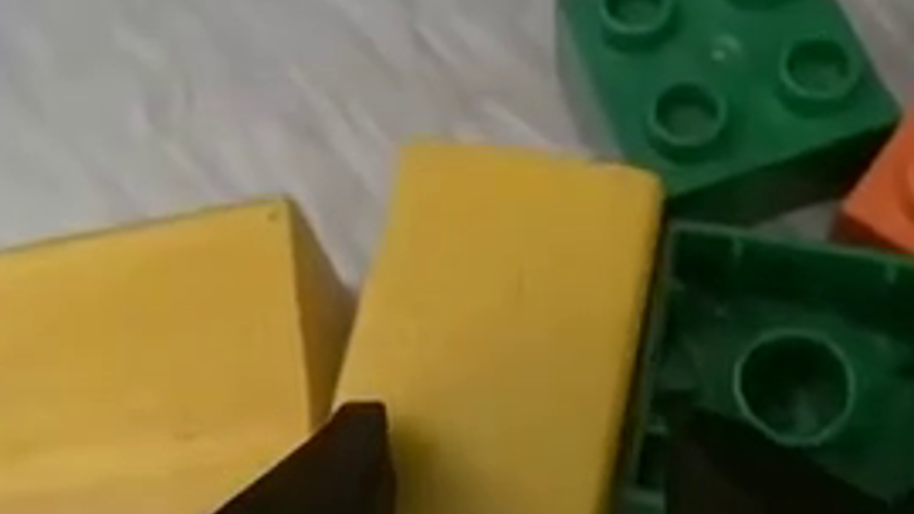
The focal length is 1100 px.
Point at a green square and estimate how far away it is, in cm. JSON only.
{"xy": [726, 59], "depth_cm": 13.0}
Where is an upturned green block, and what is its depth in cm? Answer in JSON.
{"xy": [790, 390], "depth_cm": 11.7}
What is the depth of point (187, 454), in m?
0.115
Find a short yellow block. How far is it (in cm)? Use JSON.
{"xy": [485, 421], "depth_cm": 11.0}
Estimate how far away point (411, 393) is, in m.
0.112
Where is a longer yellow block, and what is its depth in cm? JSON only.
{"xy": [55, 377], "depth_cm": 11.9}
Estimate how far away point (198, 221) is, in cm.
12.2
